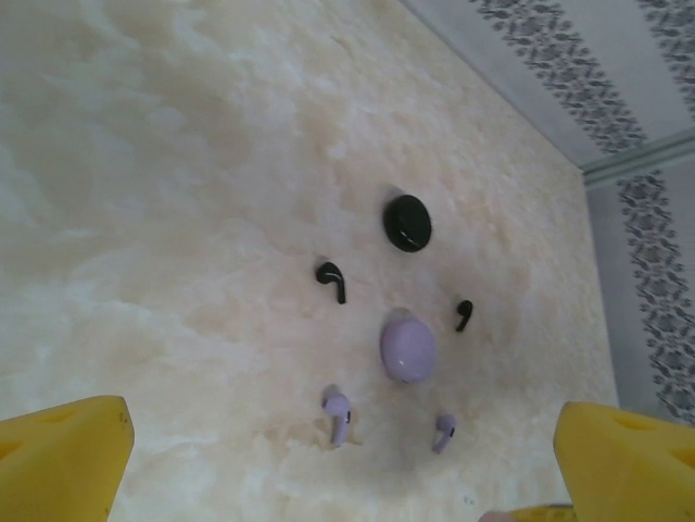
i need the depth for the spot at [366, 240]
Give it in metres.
Roughly 0.338 m from the viewpoint.
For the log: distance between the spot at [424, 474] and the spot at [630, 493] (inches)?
11.3 in
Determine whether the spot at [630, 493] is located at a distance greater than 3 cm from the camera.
Yes.
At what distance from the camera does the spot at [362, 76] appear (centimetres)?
The depth is 38.0 cm.
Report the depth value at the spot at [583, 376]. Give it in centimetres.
Close to 58.6 cm.
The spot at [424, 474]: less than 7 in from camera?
No.
